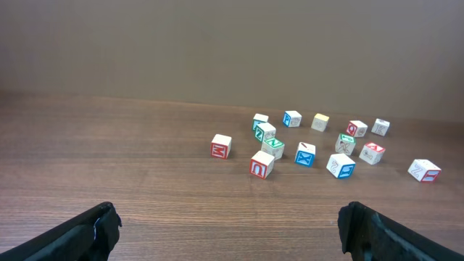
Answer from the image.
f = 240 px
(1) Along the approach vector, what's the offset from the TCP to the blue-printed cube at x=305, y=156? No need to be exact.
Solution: 29 cm.
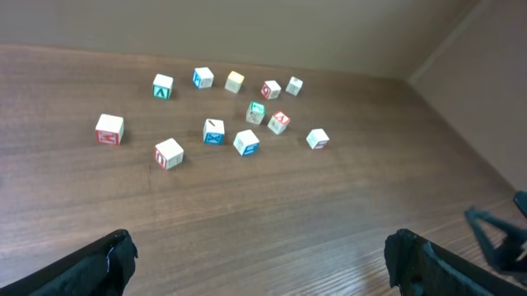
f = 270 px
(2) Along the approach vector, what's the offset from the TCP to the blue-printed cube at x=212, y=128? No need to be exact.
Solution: 35 cm.
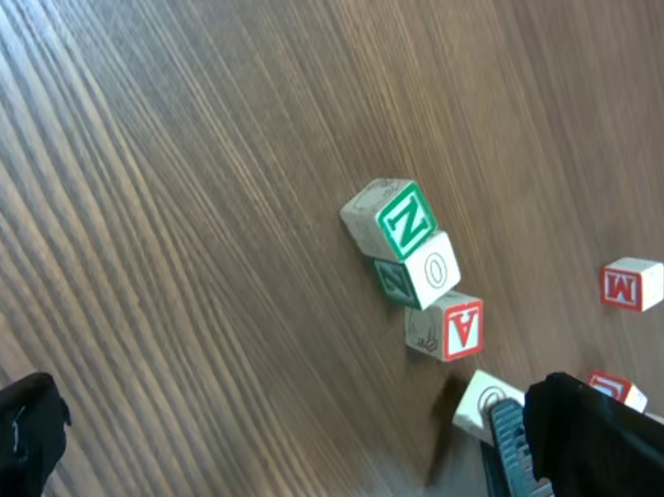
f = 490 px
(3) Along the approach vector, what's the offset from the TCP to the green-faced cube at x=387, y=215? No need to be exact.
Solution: 14 cm.
